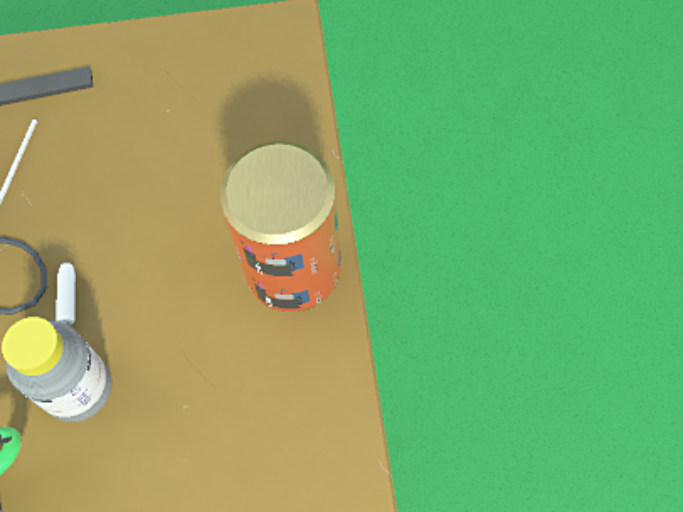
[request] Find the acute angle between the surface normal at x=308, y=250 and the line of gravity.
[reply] Approximately 90 degrees.
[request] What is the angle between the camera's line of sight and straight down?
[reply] Approximately 23 degrees.
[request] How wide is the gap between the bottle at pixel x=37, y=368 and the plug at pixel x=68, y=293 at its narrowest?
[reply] Approximately 0.010 meters.
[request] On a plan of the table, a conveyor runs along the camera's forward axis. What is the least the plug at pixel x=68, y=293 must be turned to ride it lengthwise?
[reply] Approximately 2 degrees.
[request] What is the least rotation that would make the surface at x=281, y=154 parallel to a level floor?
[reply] Approximately 2 degrees.
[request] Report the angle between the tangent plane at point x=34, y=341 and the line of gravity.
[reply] Approximately 90 degrees.
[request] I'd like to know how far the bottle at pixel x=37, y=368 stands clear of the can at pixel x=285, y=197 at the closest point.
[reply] Approximately 0.104 meters.
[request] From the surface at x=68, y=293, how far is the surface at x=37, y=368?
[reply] Approximately 0.111 meters.
